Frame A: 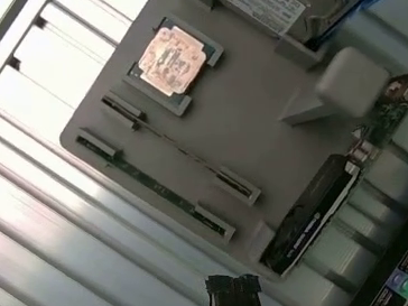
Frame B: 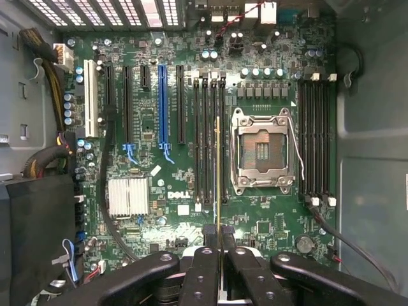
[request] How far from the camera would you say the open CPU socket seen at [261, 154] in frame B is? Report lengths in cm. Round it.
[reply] Roughly 30 centimetres.
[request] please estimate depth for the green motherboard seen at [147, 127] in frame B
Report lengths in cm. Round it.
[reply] Approximately 29 centimetres.
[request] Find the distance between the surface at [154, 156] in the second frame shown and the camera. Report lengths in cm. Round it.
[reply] About 30 centimetres from the camera.
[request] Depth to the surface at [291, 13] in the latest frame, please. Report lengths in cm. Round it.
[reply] Its depth is about 29 centimetres.
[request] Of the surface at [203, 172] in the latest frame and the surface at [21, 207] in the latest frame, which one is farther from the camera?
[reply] It would be the surface at [203, 172] in the latest frame.
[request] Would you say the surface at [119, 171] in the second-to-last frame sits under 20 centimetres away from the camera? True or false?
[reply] False.
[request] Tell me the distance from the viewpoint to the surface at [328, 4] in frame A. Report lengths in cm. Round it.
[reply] About 24 centimetres from the camera.
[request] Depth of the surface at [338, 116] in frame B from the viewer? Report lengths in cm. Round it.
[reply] The camera is 30 centimetres from the surface at [338, 116] in frame B.
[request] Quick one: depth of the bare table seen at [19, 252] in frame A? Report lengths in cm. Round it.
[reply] Close to 37 centimetres.
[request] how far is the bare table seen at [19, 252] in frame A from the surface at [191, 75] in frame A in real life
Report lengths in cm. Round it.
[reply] Just about 21 centimetres.
